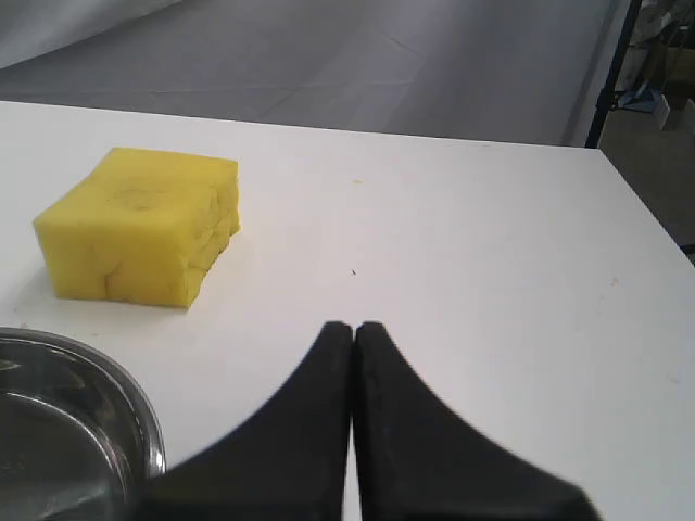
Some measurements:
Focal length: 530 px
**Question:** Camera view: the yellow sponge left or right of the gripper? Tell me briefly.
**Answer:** left

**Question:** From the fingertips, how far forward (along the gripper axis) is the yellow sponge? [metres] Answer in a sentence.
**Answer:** The yellow sponge is 0.242m ahead.

